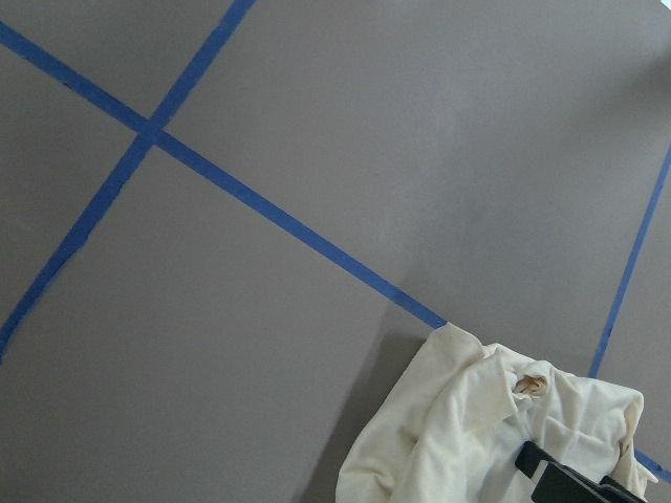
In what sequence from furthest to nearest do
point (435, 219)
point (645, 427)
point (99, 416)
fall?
point (645, 427) → point (435, 219) → point (99, 416)

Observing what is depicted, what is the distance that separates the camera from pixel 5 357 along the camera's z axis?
247 millimetres

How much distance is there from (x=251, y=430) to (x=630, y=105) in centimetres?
44.3

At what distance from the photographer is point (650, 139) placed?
1.539 feet

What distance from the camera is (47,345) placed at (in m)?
0.25

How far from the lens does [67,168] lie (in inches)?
10.27

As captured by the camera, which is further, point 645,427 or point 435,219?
point 645,427

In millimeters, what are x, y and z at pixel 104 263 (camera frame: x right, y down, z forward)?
(-127, 5, 267)

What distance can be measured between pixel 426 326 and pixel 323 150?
0.14m

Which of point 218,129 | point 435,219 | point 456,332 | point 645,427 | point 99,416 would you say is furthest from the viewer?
point 645,427

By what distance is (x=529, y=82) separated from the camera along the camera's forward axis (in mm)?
405

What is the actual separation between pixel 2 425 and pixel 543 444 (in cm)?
35.1

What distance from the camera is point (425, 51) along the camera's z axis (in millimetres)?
361

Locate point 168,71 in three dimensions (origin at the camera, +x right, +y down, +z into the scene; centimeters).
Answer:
(-9.8, -10.7, 28.4)

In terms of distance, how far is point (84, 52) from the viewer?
266 mm

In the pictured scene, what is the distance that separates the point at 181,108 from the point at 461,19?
0.23 m

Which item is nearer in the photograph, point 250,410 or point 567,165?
point 250,410

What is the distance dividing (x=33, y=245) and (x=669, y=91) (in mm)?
565

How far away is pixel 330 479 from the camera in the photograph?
31.8 centimetres

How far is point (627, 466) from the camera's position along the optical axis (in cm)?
40.6

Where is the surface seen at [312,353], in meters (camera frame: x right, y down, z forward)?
(-0.015, 0.064, 0.316)

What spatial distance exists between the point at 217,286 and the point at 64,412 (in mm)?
103

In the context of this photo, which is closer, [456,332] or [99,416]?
[99,416]
